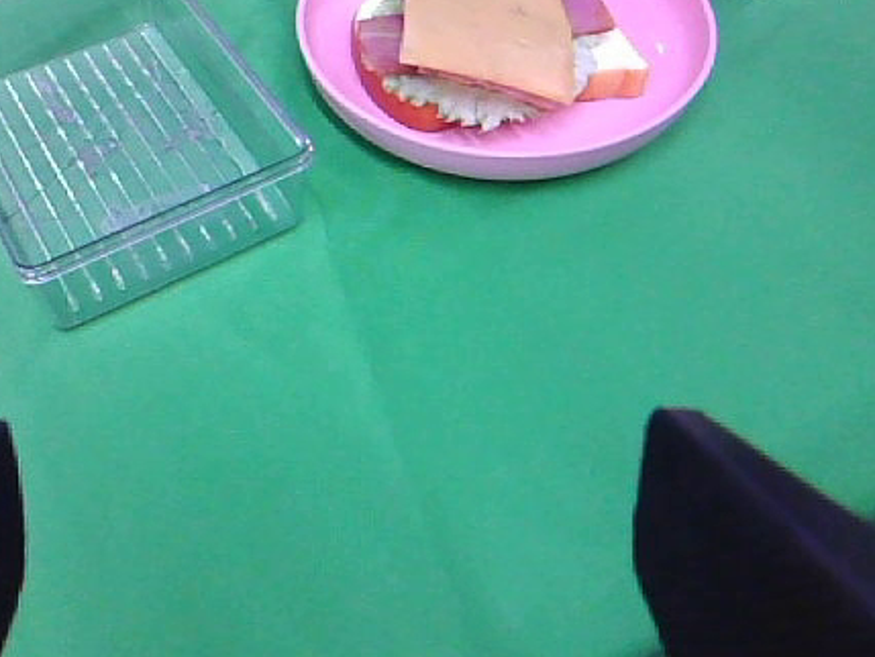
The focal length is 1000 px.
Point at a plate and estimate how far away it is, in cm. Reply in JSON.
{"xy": [657, 1], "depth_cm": 53.8}
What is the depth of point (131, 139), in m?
0.503
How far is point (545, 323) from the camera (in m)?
0.427
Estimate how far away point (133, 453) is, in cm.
39.3
